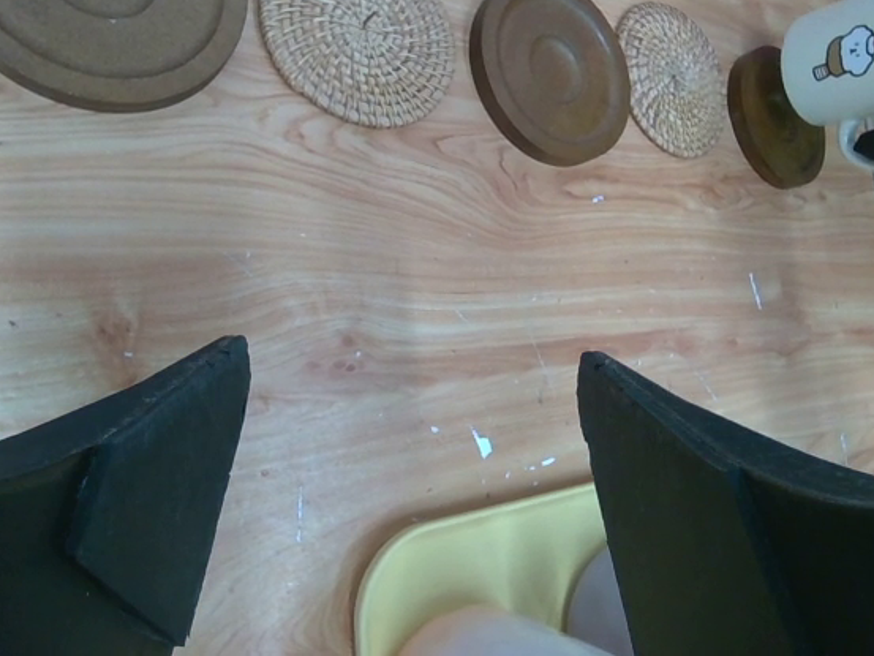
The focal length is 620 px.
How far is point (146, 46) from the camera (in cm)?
23.4
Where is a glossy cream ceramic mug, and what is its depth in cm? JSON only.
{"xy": [844, 59], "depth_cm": 38.8}
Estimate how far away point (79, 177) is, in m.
0.22
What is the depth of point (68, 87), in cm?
21.7
